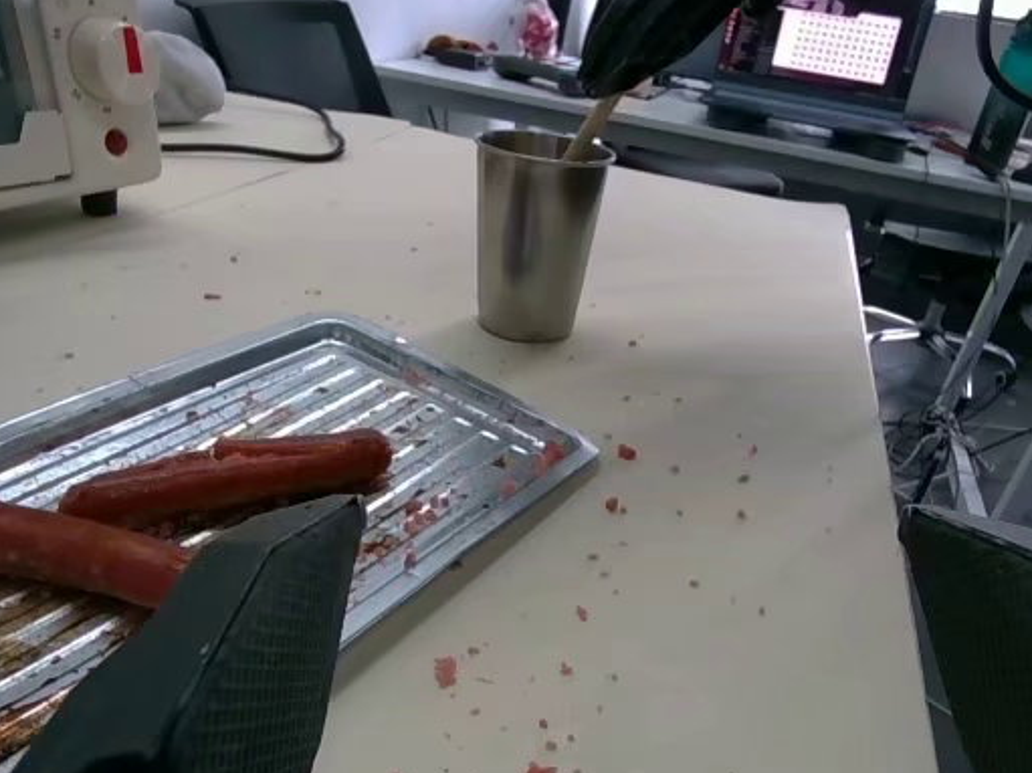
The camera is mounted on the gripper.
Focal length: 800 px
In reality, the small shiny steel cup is 0.052 meters wide.
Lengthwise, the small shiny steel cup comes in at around 0.103 meters.
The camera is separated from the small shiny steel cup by 0.348 meters.
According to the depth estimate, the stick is 0.355 meters from the camera.
